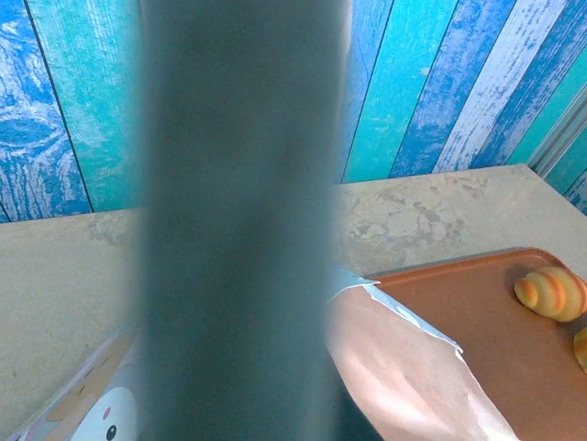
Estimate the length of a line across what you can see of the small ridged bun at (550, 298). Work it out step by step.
Actual size ≈ 6.6 cm
Edge pixels: (550, 266), (550, 318)
Size in pixels = 318 − 266 = 52 px
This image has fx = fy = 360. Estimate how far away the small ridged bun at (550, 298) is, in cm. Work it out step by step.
Distance = focal length × actual size / size in pixels = 360 × 6.6 / 52 = 45.7 cm
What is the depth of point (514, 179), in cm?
67.8
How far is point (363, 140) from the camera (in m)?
0.562
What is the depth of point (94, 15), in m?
0.338
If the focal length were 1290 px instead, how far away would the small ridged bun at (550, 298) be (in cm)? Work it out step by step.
Distance = focal length × actual size / size in pixels = 1290 × 6.6 / 52 = 163.7 cm
